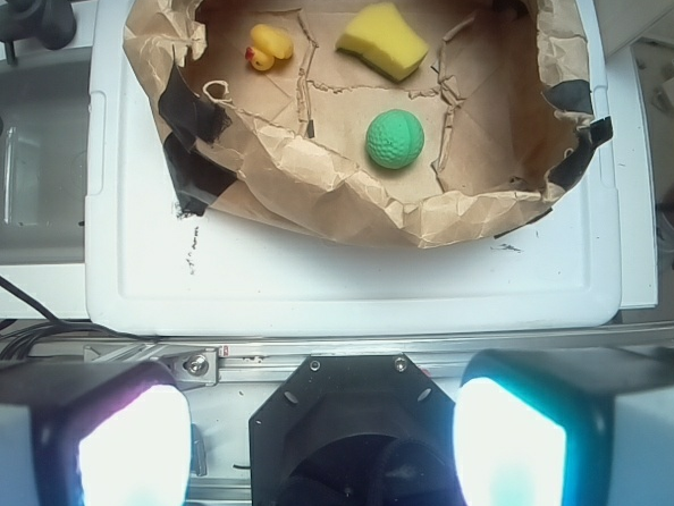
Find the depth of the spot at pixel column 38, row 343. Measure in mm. Around 291 mm
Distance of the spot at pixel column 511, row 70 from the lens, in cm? Around 30 cm
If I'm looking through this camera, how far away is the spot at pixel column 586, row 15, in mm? Around 312 mm
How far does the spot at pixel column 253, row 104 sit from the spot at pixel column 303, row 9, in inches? Around 4 in
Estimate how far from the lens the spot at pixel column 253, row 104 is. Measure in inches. Around 11 in
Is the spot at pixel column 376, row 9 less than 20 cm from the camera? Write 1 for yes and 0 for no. 0
